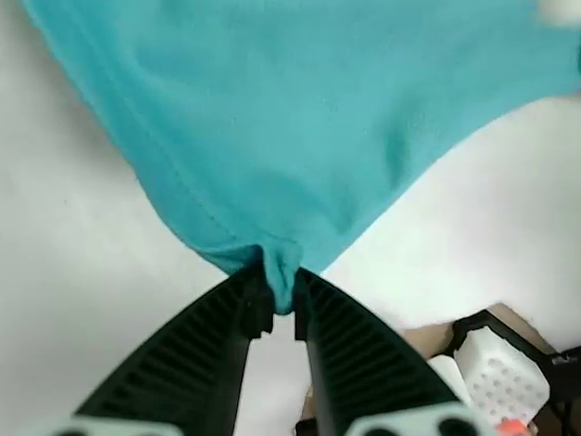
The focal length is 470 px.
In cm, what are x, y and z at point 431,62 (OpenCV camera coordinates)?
(4.4, -4.9, 14.6)

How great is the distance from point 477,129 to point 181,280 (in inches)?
5.02

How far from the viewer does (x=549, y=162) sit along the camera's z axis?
0.180m

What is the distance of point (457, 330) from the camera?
228 mm

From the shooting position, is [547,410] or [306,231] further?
[547,410]

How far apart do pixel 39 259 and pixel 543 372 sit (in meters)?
0.247

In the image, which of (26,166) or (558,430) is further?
(558,430)

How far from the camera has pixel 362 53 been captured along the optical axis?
0.143 meters

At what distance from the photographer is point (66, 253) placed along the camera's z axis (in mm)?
184

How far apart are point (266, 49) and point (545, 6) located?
0.089 m

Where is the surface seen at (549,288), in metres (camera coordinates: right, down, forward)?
(0.120, 0.033, 0.218)

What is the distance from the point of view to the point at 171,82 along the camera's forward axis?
0.458 feet

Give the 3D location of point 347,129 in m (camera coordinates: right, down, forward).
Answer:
(0.018, -0.029, 0.152)

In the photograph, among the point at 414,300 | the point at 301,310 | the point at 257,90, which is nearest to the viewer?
the point at 301,310

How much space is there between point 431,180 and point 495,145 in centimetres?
2.6

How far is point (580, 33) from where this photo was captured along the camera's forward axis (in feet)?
0.490

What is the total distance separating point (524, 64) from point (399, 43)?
43 millimetres

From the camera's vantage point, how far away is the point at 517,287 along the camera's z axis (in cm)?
21.6

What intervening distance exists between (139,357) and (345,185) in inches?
3.48

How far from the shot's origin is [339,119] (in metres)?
0.150

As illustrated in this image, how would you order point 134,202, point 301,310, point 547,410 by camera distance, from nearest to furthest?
point 301,310, point 134,202, point 547,410

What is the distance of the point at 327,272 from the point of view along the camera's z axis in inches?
7.93
